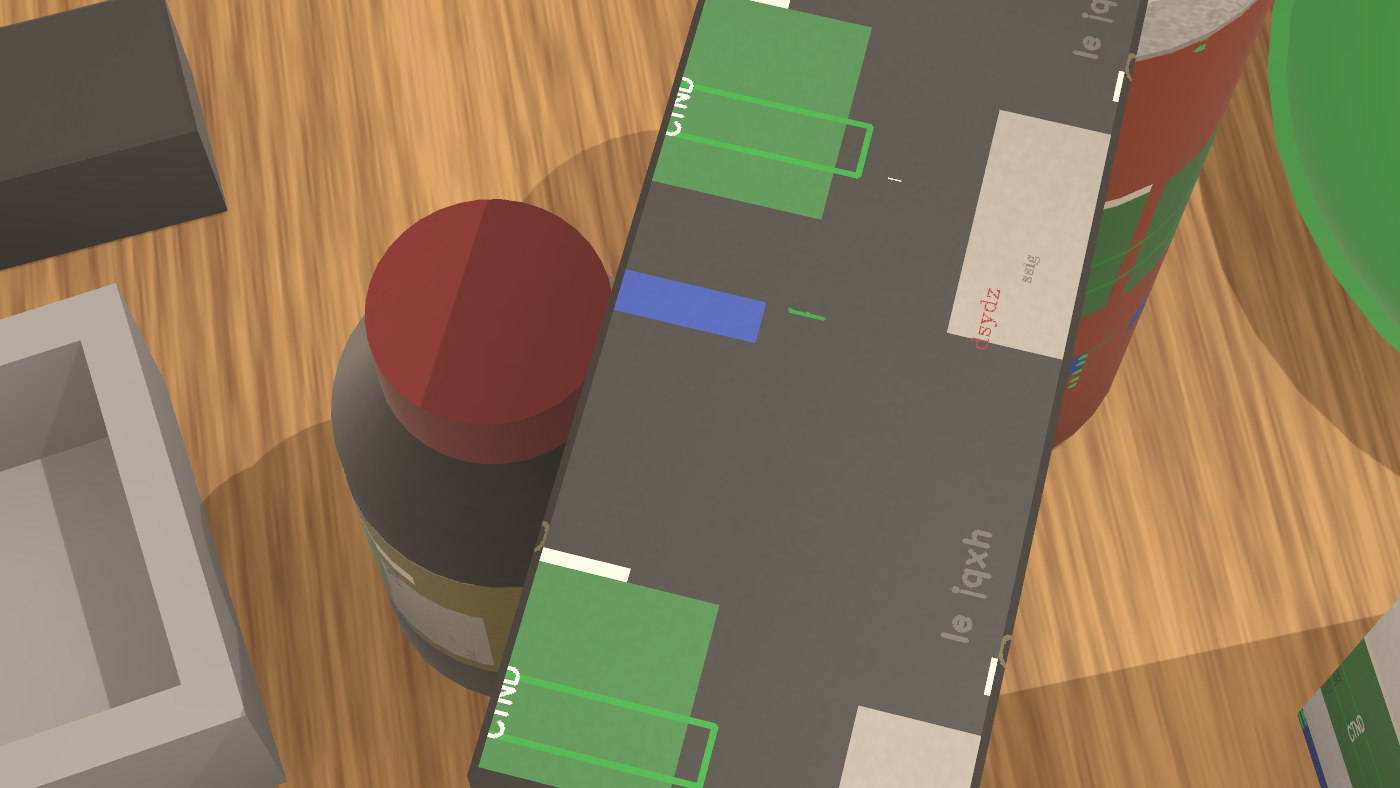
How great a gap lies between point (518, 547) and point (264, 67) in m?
0.138

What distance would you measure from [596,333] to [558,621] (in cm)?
9.2

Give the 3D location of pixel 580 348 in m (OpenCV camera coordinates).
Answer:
(-0.014, -0.005, 0.294)

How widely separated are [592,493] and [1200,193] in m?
0.221

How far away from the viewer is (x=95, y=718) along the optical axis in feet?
1.091

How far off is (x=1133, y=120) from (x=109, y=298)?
15.6cm

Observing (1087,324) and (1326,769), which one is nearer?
(1087,324)

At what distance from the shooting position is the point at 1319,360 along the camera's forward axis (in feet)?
1.299

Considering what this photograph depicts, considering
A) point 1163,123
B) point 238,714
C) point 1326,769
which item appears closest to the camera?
point 1163,123

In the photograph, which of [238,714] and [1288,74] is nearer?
[238,714]

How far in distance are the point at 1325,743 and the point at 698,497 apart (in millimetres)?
182

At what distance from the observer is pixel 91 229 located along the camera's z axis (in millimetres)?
396

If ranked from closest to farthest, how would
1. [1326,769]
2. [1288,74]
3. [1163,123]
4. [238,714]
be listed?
[1163,123] < [238,714] < [1326,769] < [1288,74]

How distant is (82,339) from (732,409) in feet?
0.552

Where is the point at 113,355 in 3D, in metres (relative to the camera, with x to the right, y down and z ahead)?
(-0.085, -0.006, 0.353)

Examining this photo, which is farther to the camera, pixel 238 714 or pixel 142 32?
pixel 142 32

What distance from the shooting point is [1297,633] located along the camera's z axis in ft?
1.240

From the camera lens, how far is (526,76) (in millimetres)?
415

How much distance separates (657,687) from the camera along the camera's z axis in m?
0.204

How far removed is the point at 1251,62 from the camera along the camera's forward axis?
417 millimetres

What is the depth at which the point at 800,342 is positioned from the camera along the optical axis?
0.217 m

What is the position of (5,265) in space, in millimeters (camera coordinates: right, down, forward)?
(-113, -21, 398)

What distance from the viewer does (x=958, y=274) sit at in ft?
0.719
